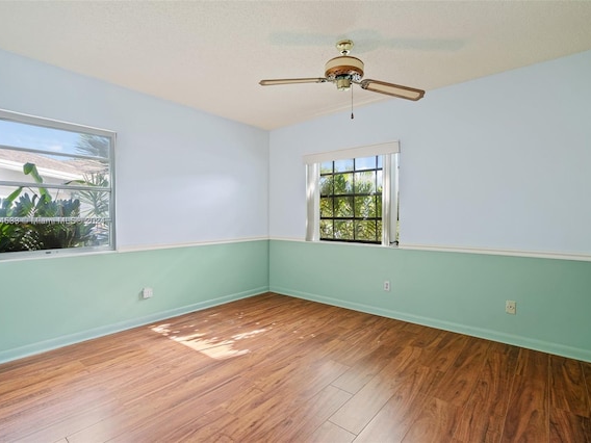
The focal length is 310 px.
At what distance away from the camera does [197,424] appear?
1.86 meters

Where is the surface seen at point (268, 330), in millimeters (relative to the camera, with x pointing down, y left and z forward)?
(1172, 282, 3358)

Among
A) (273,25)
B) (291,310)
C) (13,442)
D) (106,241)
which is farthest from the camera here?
(291,310)

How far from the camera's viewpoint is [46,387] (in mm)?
2293

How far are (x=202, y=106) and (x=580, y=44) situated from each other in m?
3.76

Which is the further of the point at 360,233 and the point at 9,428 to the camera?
the point at 360,233

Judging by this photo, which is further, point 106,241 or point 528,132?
point 106,241

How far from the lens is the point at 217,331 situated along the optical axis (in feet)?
11.0

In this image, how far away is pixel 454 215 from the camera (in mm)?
3259

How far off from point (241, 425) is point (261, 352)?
988 millimetres

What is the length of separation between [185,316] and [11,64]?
2.92m

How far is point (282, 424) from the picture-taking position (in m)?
1.85

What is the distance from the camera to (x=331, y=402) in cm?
205

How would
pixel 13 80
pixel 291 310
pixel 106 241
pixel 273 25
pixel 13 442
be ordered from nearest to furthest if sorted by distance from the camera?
pixel 13 442, pixel 273 25, pixel 13 80, pixel 106 241, pixel 291 310

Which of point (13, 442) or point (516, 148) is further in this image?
point (516, 148)

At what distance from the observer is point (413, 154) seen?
139 inches

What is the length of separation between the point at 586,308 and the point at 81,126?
4.87 meters

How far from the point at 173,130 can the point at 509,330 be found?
166 inches

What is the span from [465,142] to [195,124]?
10.5 ft

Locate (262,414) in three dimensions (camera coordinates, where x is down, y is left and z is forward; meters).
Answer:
(1.21, 0.20, 1.95)

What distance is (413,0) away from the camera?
1936mm

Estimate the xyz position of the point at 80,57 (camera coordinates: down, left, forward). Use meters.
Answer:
(-1.41, 1.85, 2.74)

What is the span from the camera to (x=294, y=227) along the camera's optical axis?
4721 mm
